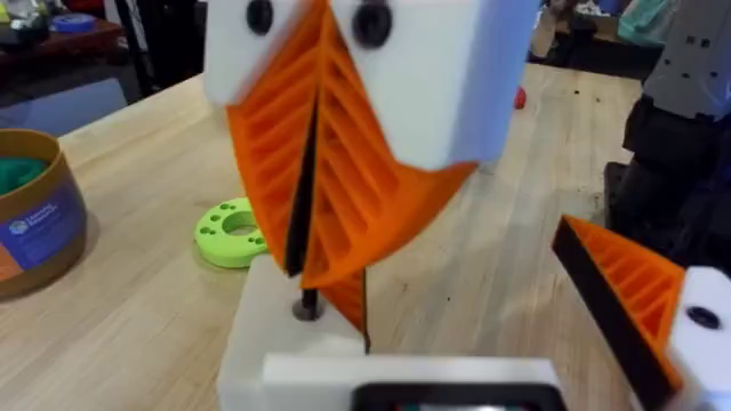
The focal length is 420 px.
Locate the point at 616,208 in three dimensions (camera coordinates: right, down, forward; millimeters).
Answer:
(277, -1, 453)

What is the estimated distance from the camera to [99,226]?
16.95 inches

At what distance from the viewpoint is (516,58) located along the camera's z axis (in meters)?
0.104

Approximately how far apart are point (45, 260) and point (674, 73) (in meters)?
0.563

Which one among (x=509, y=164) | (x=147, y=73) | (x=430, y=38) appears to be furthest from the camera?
(x=147, y=73)

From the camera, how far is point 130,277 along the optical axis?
376mm

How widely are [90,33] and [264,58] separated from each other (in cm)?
154.6

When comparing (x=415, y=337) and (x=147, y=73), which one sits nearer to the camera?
(x=415, y=337)

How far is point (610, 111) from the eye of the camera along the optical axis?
701 mm

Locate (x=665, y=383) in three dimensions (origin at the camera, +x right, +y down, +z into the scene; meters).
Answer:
(0.095, 0.055, 0.131)

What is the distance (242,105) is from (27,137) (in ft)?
1.196

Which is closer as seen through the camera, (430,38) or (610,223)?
(430,38)

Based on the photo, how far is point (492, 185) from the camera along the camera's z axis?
1.685 ft

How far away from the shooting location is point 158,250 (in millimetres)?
404

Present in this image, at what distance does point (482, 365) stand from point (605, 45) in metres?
1.639

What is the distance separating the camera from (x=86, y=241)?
411 millimetres

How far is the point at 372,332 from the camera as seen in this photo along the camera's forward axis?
33.7cm

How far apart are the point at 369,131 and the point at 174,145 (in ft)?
1.713

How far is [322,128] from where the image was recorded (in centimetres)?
12.8

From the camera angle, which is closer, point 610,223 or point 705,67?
point 705,67

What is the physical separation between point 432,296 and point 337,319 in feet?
0.825

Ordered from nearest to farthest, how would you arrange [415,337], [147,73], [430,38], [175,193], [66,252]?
[430,38] < [415,337] < [66,252] < [175,193] < [147,73]

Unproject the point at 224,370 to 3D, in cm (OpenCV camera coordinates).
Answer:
(-3.8, 4.4, 11.5)
